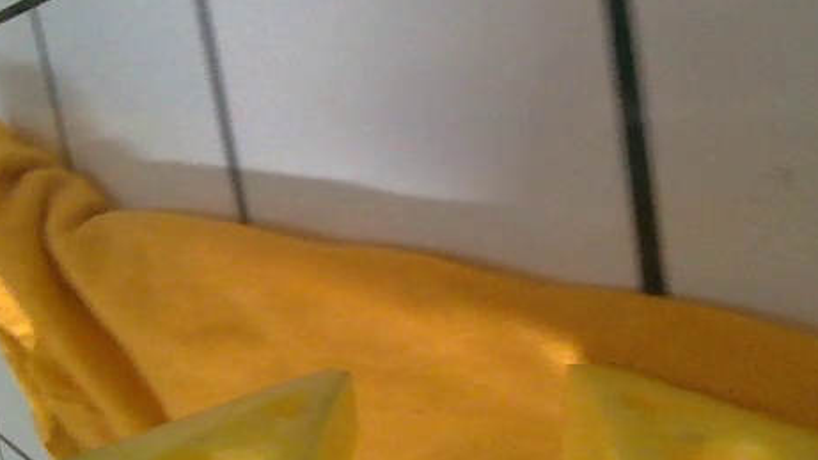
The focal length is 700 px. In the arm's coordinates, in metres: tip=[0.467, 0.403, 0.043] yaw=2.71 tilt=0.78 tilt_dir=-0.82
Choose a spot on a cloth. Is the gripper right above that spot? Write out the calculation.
Cloth: pixel (139, 318)
Spot straight below the gripper: (516, 368)
Offset right in the picture ≈ -0.099 m
Offset up in the picture ≈ -0.018 m, ignoring height (the point only appears above the landing spot because of the viewpoint)
Picture right, in the arm's axes = (cos(yaw), sin(yaw)) = (cos(2.71), sin(2.71)) = (-0.908, 0.418)
Picture up, in the arm's axes = (-sin(yaw), cos(yaw)) = (-0.418, -0.908)
Move = offset right · picture right + offset up · picture up = -0.099 · (-0.908, 0.418) + (-0.018) · (-0.418, -0.908) = (0.097, -0.025) m
Goal = tip + move = (0.467, 0.403) + (0.097, -0.025) = (0.564, 0.378) m
Length of the move = √(0.097² + (-0.025)²) = 0.100 m
Lined up (within 0.02 m)? 0.100 ≥ 0.02, so no
